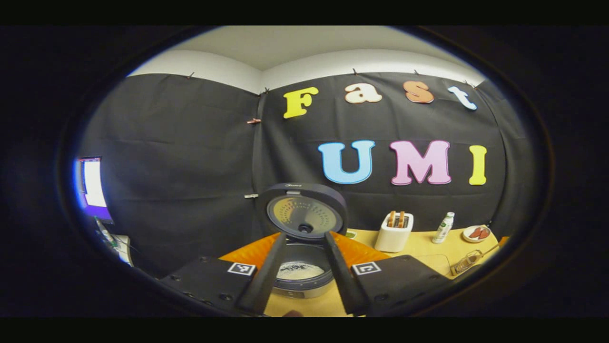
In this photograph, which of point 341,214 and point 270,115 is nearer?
point 341,214

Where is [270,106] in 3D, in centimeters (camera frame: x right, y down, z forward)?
(-28.4, -64.1, 112.4)

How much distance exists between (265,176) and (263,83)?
1109 mm

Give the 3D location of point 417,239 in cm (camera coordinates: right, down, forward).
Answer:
(56.3, 36.8, 53.0)

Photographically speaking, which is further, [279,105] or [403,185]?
[279,105]

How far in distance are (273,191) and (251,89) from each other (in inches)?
55.28

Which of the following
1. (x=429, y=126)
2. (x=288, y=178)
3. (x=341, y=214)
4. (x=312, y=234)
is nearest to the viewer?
(x=341, y=214)

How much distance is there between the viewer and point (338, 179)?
89.1 centimetres

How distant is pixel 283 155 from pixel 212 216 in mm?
720

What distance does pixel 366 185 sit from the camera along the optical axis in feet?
2.725

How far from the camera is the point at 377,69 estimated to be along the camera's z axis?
71.9 centimetres

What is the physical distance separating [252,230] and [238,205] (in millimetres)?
292

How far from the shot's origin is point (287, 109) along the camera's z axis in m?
1.035

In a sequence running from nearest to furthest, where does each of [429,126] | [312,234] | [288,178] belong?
1. [312,234]
2. [429,126]
3. [288,178]

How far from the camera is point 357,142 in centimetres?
81.8

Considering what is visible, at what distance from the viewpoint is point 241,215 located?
109.5cm

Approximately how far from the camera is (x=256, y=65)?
1156mm

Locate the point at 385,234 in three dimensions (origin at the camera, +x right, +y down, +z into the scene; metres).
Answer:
(0.325, 0.272, 0.504)

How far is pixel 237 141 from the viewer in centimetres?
106.0

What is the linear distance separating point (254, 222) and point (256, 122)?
96.2cm

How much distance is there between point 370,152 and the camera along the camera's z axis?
2.629ft

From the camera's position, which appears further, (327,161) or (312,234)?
(327,161)

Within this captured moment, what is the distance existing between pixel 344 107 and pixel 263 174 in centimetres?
82.1
